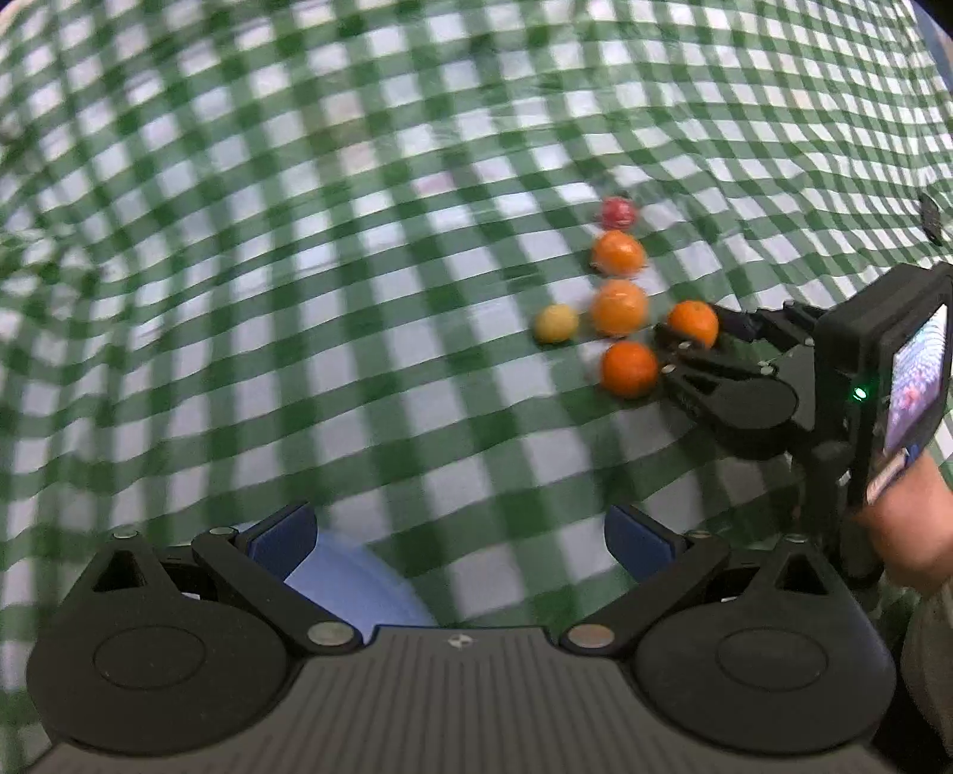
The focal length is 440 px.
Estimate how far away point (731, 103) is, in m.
0.379
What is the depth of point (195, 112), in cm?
31.2
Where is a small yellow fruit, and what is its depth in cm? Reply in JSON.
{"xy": [557, 323], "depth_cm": 28.8}
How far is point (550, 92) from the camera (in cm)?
38.1
